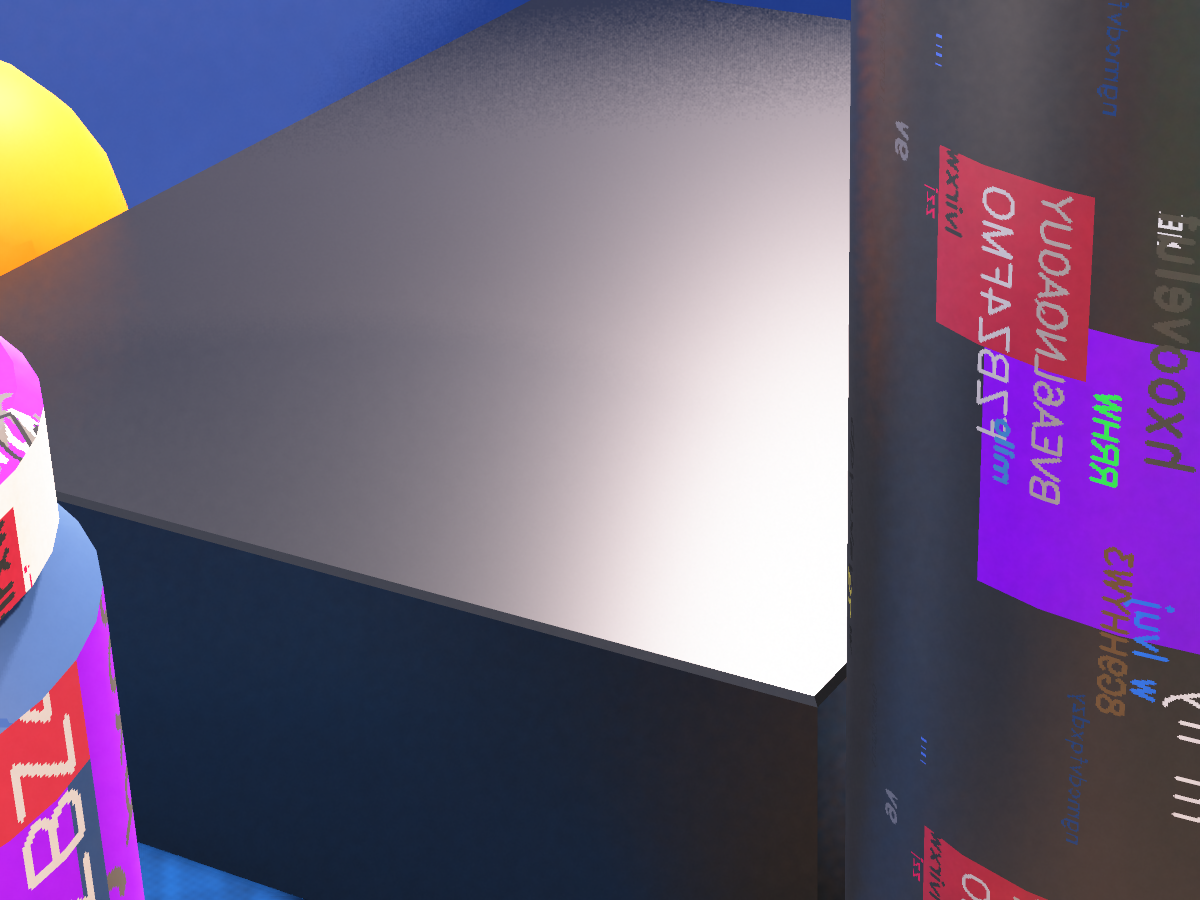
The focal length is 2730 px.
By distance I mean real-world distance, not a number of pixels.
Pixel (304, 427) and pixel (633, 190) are 0.095 metres apart.
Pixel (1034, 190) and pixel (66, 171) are 0.256 metres apart.
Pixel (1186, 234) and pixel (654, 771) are 0.126 metres apart.
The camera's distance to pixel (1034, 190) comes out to 0.216 metres.
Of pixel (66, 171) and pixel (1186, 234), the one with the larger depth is pixel (66, 171).
